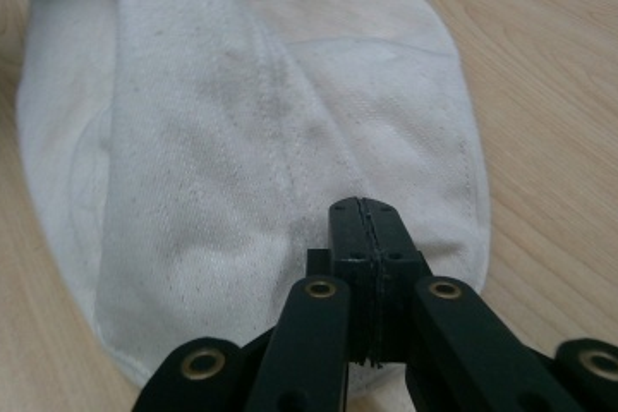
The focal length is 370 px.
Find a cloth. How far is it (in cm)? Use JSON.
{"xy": [155, 194], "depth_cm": 10.6}
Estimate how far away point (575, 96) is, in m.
0.19
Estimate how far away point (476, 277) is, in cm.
12.7
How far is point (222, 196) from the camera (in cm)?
11.2
